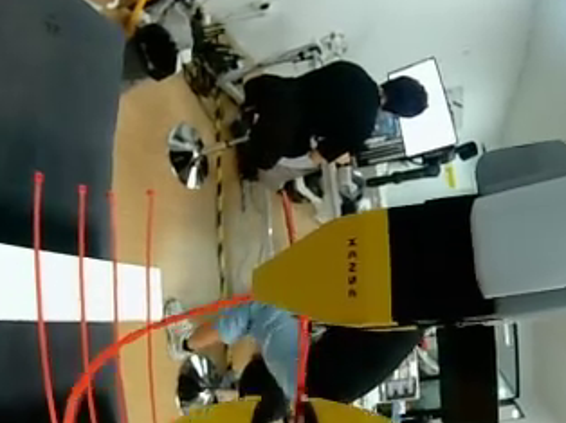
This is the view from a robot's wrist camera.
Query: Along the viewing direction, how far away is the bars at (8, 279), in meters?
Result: ~0.25 meters
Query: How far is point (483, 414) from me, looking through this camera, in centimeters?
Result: ~163 centimeters
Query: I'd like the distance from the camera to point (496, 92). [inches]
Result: ~157 inches
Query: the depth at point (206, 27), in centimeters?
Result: ~235 centimeters
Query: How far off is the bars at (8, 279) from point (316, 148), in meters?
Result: ~1.57 meters
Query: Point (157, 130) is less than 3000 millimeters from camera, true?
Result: yes
